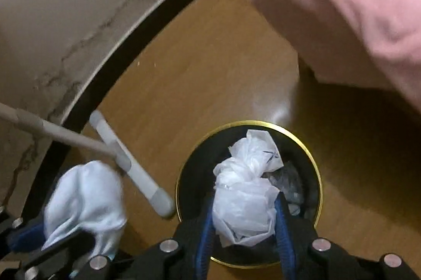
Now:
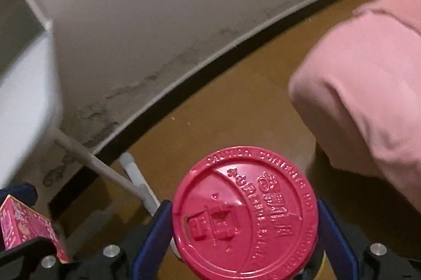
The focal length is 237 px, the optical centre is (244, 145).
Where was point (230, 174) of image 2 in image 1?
moved
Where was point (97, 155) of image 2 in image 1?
[64, 123]
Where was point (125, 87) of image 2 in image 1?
[79, 42]
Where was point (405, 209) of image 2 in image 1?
[412, 134]
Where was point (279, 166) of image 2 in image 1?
moved
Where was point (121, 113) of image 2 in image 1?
[81, 71]
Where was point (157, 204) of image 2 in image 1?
[131, 159]
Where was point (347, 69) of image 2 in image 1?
out of view
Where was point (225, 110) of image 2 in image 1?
[192, 42]
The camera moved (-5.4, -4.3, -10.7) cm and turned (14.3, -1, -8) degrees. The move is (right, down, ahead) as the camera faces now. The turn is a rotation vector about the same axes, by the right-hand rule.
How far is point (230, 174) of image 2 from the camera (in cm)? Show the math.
Match in image 1: it moved, so can't triangulate
Depth by eye ≈ 11.6 cm
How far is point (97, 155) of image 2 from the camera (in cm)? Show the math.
Match in image 1: (64, 123)
Lens distortion: too large to triangulate
Depth by eye ≈ 84.6 cm
